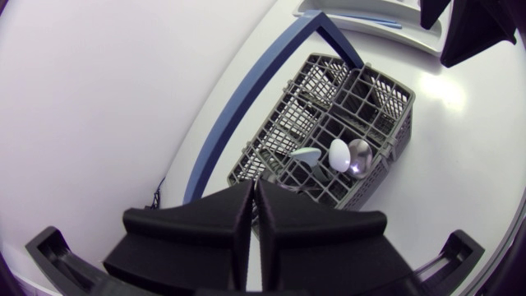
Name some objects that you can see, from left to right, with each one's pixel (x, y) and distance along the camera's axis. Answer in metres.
- white spoon: [310, 155]; 0.146 m
- white spoon: [339, 156]; 0.134 m
- metal spoon: [361, 152]; 0.128 m
- blue utensil: [389, 23]; 0.246 m

